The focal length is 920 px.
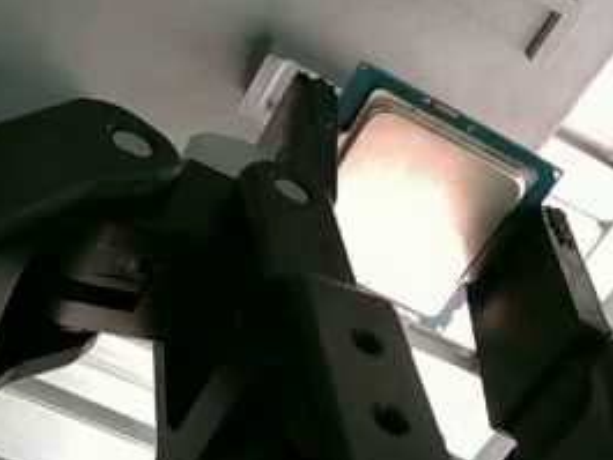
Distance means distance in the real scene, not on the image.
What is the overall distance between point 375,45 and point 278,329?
0.495 feet

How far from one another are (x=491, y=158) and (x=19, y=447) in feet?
0.750

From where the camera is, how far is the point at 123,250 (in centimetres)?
10.9

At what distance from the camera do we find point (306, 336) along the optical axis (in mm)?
86

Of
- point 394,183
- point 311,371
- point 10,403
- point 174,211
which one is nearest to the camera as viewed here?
point 311,371

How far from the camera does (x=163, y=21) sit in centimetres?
23.1

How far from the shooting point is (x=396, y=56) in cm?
23.0

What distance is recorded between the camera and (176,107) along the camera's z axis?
0.242 meters

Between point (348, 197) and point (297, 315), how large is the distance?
0.064 m

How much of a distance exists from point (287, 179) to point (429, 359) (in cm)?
17.8

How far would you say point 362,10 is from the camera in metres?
0.225

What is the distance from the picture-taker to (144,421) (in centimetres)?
30.8

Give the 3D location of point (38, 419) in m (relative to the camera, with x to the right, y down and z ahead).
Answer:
(-0.089, 0.063, 0.309)

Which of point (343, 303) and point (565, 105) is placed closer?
point (343, 303)

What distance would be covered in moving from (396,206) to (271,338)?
0.066 meters

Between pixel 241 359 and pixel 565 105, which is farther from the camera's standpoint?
pixel 565 105

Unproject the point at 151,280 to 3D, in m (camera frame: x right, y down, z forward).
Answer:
(-0.019, 0.006, 0.112)

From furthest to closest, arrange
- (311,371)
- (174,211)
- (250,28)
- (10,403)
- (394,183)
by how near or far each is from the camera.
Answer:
(10,403) → (250,28) → (394,183) → (174,211) → (311,371)

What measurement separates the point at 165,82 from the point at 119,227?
0.453 ft

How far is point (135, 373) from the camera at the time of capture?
0.975 ft

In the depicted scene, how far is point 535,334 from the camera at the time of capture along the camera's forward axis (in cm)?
13.5

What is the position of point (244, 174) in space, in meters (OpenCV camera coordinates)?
(-0.008, -0.007, 0.117)

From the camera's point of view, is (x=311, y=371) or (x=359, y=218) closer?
(x=311, y=371)
